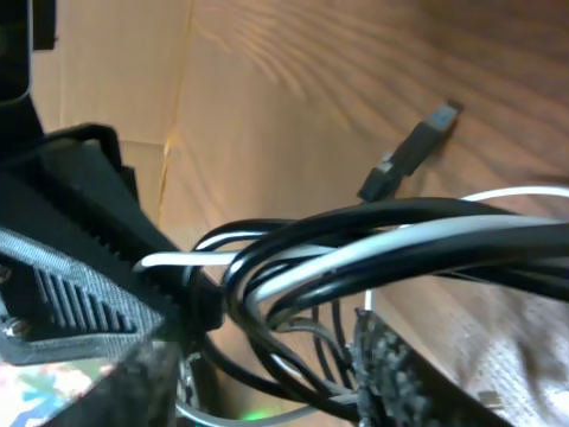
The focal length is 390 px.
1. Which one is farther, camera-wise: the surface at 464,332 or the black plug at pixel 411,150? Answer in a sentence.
The black plug at pixel 411,150 is deeper.
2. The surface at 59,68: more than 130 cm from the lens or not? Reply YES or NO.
NO.
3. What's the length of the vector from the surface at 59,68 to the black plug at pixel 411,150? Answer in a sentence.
I get 71.5 cm.
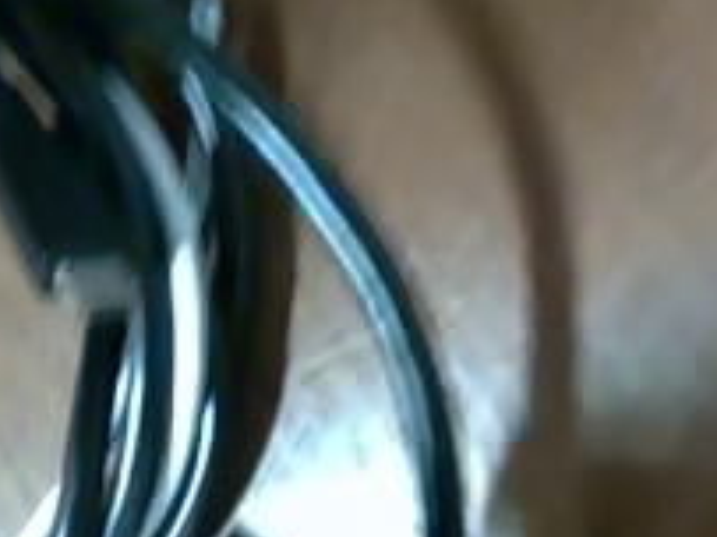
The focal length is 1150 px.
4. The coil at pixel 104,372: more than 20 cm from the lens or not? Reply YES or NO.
NO.
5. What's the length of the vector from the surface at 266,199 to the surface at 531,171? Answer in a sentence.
I get 2.9 cm.
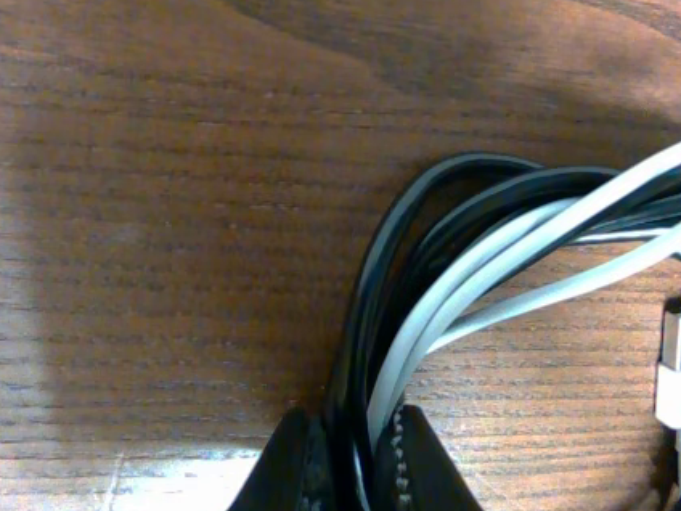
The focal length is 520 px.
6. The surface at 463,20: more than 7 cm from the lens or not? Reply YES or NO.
YES.
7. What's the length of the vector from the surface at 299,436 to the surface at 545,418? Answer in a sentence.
I get 6.1 cm.
